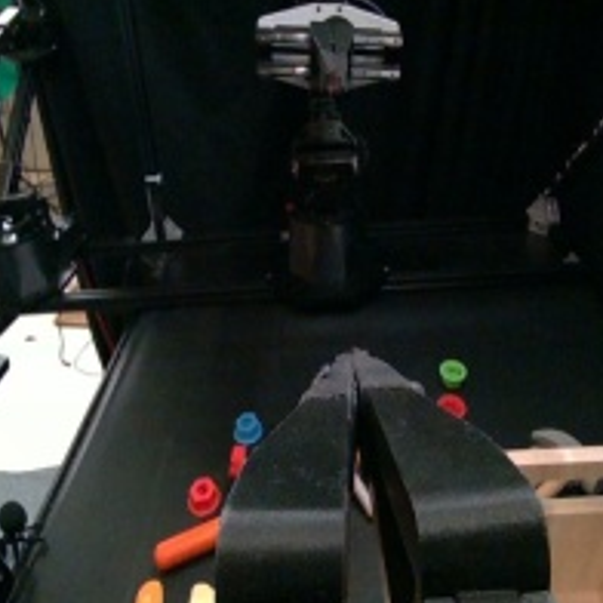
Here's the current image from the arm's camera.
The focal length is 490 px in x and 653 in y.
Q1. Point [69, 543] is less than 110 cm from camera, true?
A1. yes

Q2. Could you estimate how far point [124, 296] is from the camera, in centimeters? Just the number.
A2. 81.2

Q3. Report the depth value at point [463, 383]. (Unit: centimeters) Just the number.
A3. 61.7

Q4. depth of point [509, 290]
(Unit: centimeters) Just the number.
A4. 79.4

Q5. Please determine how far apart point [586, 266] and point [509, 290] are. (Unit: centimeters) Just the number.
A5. 13.8

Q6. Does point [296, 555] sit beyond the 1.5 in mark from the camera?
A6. yes

